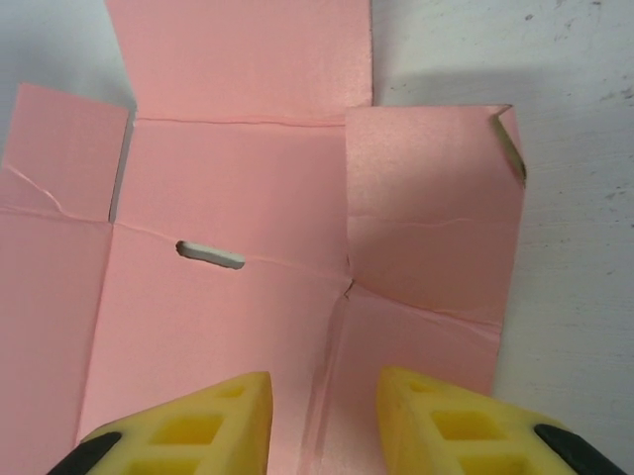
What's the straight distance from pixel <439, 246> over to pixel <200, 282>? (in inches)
2.9 inches
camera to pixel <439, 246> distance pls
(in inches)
3.4 inches
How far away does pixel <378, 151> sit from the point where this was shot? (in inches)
3.7 inches
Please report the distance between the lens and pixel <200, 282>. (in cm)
12.1 centimeters
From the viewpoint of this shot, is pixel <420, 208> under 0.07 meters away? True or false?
false
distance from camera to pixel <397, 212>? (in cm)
9.2 centimeters
